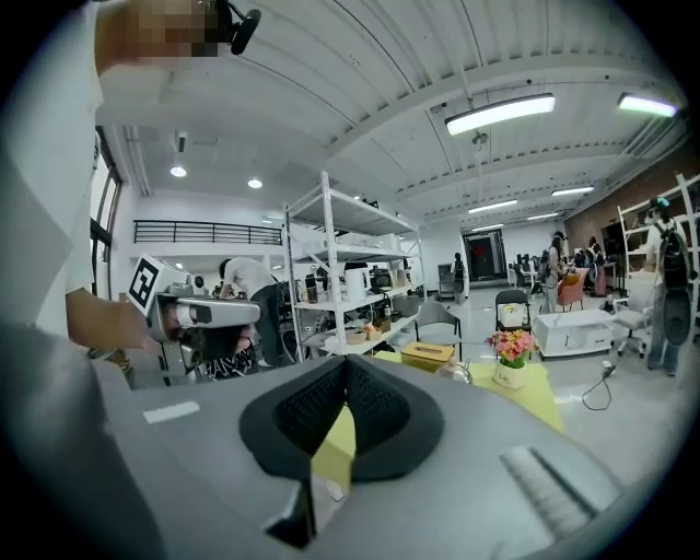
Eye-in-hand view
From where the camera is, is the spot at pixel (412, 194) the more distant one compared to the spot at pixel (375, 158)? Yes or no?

yes

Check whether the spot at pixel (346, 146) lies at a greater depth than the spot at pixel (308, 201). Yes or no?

yes

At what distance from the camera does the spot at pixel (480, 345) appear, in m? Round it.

1.9 metres

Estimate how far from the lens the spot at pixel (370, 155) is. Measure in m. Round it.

2.1 metres

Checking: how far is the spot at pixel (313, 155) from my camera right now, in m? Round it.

1.8 metres

